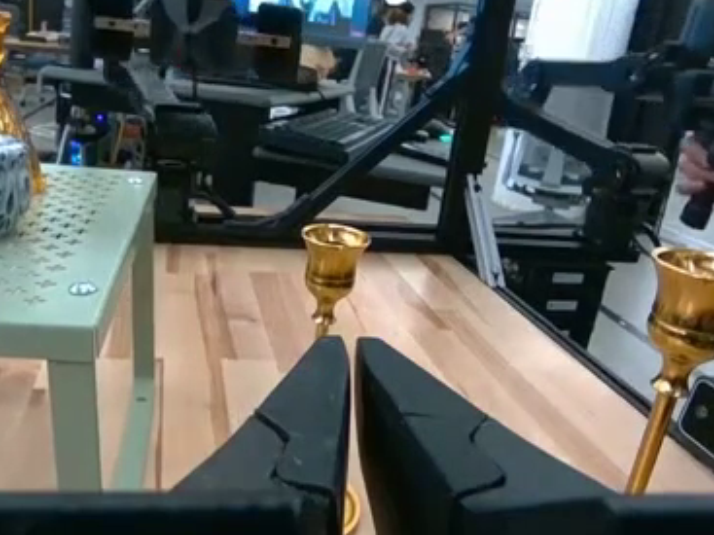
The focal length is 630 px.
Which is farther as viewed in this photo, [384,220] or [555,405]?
[384,220]

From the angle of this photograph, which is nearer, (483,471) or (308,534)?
(308,534)

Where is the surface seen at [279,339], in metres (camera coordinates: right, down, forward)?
(-0.066, 0.060, 0.526)

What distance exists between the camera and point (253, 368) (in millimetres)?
478

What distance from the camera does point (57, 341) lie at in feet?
0.63

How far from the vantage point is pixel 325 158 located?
970 mm

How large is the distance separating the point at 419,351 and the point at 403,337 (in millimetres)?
24

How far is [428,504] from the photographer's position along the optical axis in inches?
2.71

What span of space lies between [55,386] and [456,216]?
2.320 feet

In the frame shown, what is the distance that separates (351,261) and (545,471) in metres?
0.22

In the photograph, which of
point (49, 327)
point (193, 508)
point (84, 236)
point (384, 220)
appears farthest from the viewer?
point (384, 220)

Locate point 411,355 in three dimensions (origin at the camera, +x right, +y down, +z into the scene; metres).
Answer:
(0.043, 0.072, 0.532)

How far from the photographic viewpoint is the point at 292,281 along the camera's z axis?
645 millimetres

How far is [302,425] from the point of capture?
2.87 inches

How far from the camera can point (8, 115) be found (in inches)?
11.94

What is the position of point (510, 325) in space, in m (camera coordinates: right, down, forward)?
(0.145, 0.055, 0.623)

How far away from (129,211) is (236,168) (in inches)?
26.44

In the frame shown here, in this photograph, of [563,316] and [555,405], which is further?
[563,316]

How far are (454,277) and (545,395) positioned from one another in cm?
23.3

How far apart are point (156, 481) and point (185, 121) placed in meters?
0.43

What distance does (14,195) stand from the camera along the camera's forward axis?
0.25 metres

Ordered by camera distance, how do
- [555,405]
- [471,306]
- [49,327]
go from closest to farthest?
[49,327] < [555,405] < [471,306]

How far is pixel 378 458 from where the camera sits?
3.51 inches
